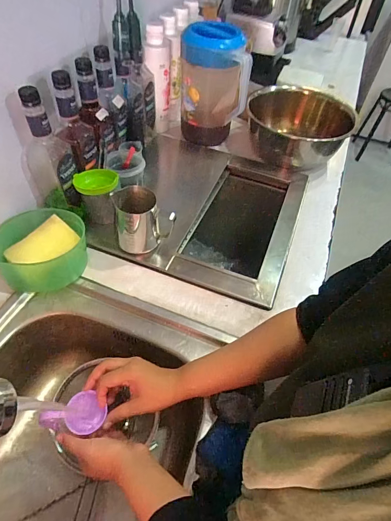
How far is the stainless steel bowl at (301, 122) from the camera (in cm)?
92.4
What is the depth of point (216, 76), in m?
0.802
